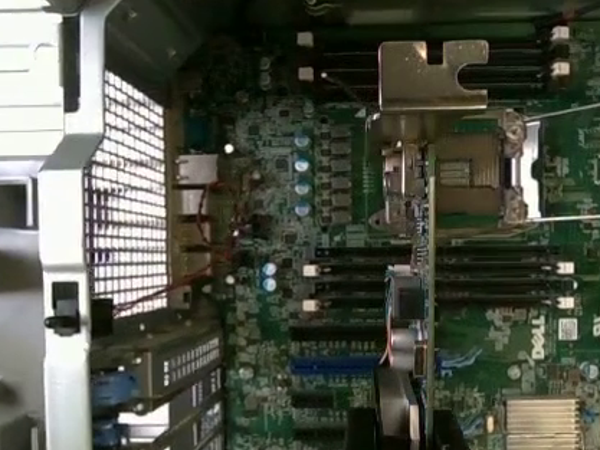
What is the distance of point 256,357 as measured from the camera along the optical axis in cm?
35.1

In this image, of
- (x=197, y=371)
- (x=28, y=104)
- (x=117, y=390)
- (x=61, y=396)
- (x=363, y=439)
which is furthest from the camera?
(x=28, y=104)

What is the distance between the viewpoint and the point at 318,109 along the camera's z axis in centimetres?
35.3

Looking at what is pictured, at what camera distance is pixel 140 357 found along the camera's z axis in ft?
0.810

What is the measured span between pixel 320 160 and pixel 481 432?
0.630 ft

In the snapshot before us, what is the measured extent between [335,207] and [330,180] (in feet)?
0.058

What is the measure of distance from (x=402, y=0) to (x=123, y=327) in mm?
230

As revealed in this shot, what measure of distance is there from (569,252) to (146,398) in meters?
0.247

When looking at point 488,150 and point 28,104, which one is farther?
point 28,104

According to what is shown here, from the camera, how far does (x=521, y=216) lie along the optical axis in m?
0.323

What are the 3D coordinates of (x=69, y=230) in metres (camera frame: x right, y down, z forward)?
(-0.081, 0.003, 0.210)

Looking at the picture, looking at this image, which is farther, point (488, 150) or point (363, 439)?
point (488, 150)

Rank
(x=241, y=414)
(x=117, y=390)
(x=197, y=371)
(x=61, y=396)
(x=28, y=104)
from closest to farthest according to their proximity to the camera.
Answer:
(x=61, y=396)
(x=117, y=390)
(x=197, y=371)
(x=241, y=414)
(x=28, y=104)

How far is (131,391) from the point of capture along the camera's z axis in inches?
9.49

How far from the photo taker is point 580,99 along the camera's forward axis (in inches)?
12.93

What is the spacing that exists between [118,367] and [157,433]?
0.037 metres

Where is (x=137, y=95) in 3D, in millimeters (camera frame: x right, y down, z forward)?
(-79, -63, 294)

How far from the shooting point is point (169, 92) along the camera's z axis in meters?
0.333

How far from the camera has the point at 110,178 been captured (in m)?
0.261

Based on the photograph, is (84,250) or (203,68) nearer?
(84,250)

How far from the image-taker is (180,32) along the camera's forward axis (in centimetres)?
29.0

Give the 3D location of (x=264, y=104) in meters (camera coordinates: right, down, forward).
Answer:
(-0.021, -0.073, 0.359)

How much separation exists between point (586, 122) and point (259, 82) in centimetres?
19.8
